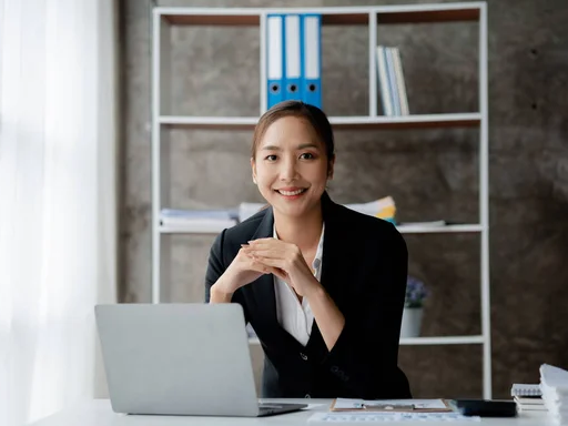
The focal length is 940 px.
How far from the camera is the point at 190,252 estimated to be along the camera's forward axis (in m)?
4.00

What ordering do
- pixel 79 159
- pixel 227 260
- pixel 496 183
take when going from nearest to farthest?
1. pixel 227 260
2. pixel 79 159
3. pixel 496 183

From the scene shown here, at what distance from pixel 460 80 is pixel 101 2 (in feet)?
4.93

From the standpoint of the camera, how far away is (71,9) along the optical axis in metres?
3.23

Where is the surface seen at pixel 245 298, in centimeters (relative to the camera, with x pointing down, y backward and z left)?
(21, -225, 9)

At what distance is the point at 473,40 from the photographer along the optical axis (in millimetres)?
3927

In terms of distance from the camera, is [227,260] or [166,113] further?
[166,113]

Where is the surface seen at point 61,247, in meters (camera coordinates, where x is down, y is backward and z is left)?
(0.12, -3.12, 0.74)

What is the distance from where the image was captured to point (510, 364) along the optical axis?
3.89m

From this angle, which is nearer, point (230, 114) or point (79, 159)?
point (79, 159)

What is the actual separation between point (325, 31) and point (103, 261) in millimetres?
1343

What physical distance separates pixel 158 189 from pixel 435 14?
4.11ft

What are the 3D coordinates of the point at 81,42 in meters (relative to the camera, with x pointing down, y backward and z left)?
(-0.61, -3.34, 0.72)

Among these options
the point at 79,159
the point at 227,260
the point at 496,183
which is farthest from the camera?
the point at 496,183

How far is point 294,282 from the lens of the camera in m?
2.06

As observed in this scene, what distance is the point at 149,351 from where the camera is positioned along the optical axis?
169 centimetres

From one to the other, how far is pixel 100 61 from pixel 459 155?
1506 mm

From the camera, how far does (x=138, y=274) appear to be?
399 cm

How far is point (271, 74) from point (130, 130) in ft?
2.70

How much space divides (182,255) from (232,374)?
237 centimetres

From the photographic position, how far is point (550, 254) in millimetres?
3884

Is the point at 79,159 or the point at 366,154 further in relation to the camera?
the point at 366,154

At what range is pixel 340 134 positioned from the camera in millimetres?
3930
